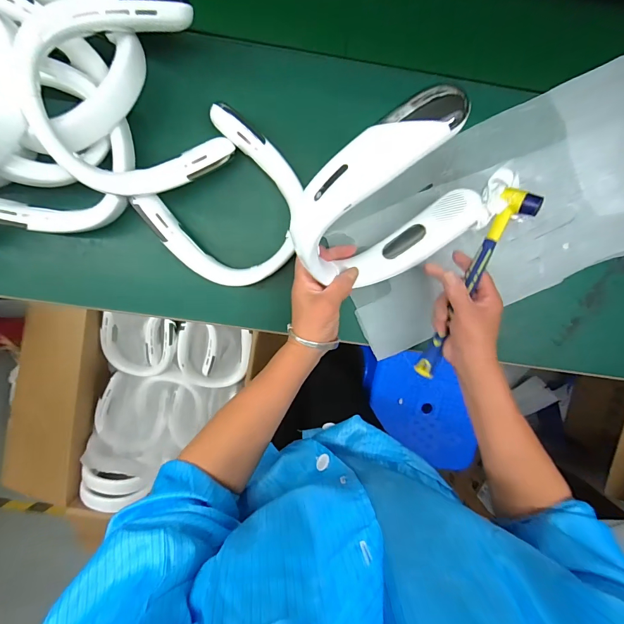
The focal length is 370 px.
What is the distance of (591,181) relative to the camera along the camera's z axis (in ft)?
1.752

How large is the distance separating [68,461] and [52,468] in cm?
5.5

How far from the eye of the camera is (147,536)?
11.12 inches

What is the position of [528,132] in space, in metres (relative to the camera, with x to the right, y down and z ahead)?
(0.305, -0.252, 0.519)

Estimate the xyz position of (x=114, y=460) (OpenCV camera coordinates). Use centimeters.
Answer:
(-52.1, 39.1, 97.3)

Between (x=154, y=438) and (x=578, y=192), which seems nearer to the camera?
(x=578, y=192)

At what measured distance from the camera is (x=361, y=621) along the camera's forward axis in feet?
0.602

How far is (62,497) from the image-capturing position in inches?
37.51

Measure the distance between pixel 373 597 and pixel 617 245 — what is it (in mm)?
595

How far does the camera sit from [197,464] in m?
0.378

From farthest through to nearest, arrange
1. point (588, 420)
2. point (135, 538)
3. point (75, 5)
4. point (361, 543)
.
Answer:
point (588, 420) > point (75, 5) > point (135, 538) > point (361, 543)

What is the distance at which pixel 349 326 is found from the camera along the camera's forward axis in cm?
55.2

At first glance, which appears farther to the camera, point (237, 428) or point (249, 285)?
point (249, 285)

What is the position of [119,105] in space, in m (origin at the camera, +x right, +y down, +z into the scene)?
(-0.228, -0.245, 0.438)

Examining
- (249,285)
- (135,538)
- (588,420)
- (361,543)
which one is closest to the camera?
(361,543)

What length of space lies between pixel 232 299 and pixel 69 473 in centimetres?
80.4

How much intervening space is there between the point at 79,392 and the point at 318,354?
2.605ft

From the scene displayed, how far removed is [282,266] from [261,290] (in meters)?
0.046

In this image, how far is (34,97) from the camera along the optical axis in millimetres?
357

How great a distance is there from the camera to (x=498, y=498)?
1.339 ft

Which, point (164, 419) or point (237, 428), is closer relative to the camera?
point (237, 428)

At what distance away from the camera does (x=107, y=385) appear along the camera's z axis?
3.362 feet

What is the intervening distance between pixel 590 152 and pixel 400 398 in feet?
1.987
